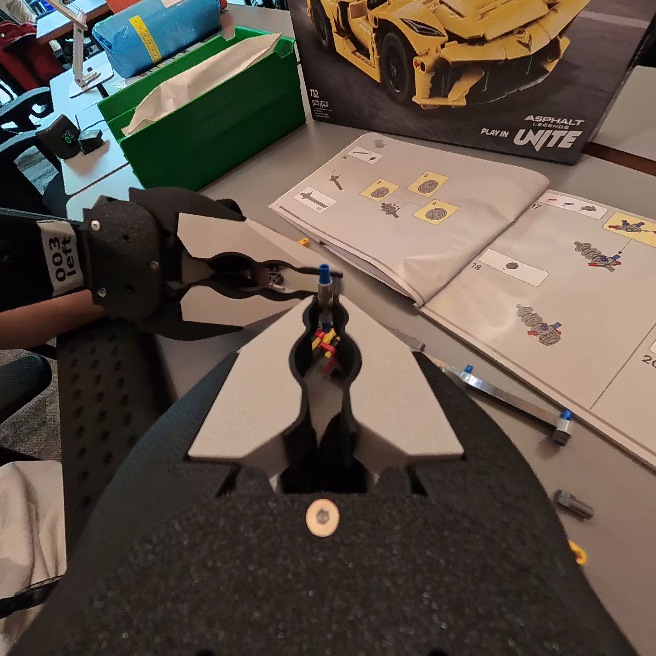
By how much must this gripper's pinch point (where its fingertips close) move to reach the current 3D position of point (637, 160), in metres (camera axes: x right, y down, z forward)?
(0.312, -0.154, 0.124)

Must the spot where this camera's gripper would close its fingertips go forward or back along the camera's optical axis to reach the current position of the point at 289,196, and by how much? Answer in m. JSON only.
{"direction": "forward", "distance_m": 0.226}

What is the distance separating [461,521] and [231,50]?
1.751 ft

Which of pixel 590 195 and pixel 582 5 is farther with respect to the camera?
pixel 590 195

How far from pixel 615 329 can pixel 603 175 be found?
18.4 centimetres

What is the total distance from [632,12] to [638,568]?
37.0cm

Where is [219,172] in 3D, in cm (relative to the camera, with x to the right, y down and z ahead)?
(-17.5, -25.1, 44.5)

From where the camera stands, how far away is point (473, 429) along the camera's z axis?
0.227 feet

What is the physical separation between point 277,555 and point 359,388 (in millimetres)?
45

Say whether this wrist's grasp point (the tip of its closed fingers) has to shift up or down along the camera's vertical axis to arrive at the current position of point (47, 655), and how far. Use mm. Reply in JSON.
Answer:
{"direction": "down", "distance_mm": 60}

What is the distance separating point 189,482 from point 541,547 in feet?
0.225

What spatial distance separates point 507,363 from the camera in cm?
20.8

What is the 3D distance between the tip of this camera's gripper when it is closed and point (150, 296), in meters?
0.112

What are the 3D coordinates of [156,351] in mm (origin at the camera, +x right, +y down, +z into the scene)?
(-188, 25, 302)

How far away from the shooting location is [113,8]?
1.023 meters

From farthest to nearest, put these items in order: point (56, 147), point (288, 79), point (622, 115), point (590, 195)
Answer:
1. point (56, 147)
2. point (288, 79)
3. point (622, 115)
4. point (590, 195)

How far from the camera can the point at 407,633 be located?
3.8cm

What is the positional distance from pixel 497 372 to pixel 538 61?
0.287 meters

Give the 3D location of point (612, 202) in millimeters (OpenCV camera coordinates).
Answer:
(268, -118, 259)

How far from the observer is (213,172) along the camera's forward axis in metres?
0.438

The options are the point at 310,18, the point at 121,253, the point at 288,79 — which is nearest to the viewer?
the point at 121,253

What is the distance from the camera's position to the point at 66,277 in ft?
0.516

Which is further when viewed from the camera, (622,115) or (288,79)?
(288,79)

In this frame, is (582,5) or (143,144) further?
(143,144)

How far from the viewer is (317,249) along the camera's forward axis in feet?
1.055

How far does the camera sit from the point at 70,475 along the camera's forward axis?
22.8 cm

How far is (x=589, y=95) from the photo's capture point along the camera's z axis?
9.70 inches
